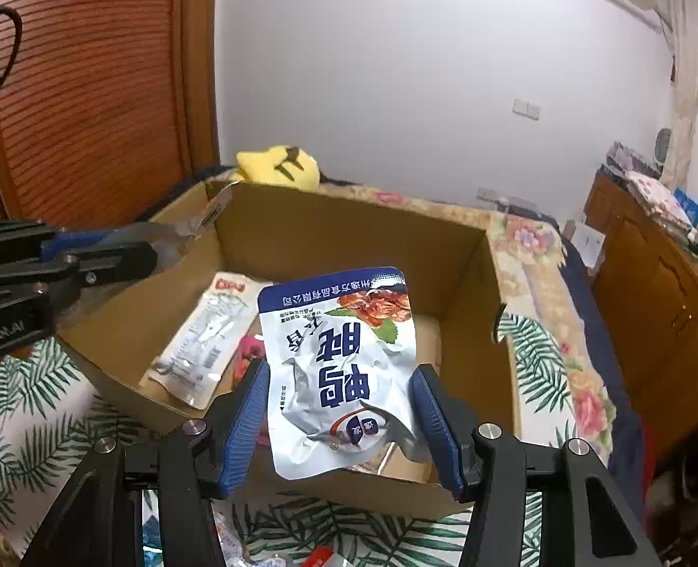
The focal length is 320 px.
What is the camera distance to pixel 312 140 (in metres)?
1.897

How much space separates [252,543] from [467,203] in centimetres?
207.9

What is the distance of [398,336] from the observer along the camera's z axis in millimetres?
124

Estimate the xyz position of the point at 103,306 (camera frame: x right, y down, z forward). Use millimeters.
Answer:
(-203, 19, 205)

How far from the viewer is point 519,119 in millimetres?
1479

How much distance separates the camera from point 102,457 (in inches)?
2.12

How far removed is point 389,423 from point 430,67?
1889 millimetres

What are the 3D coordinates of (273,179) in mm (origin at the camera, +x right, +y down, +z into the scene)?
(-226, -310, 894)

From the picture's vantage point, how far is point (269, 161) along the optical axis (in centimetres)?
90.6

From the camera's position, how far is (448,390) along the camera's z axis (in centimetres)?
25.9

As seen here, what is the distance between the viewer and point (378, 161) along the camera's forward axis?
1.897 m

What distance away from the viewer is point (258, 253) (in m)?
0.362

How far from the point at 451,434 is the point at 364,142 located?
198.6 centimetres

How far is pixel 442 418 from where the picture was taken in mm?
85

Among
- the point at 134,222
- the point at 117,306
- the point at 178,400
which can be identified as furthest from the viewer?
the point at 134,222

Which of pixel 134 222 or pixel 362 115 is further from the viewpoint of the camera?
pixel 362 115

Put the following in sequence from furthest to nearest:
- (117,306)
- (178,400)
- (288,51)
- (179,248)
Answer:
(288,51) > (178,400) > (117,306) > (179,248)

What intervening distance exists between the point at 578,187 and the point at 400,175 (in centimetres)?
121.9

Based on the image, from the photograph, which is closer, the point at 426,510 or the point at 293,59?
the point at 426,510

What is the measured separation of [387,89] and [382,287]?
1843 mm

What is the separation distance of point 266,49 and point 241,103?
42.7cm

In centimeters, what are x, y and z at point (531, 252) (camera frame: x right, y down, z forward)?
(67.0, -11.5, 101.9)

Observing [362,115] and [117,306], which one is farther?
[362,115]
